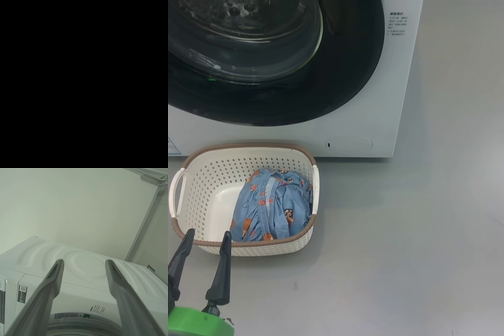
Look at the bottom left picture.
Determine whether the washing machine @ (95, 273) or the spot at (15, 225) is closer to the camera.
the washing machine @ (95, 273)
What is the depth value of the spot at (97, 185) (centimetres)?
81cm
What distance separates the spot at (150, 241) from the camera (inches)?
34in
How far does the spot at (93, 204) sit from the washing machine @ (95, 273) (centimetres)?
54cm
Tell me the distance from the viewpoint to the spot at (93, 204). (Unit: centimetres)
84cm
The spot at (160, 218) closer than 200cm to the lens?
yes
